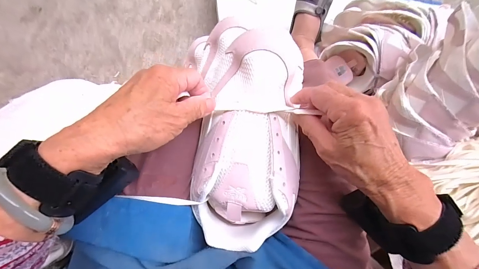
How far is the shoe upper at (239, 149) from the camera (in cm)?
27.6
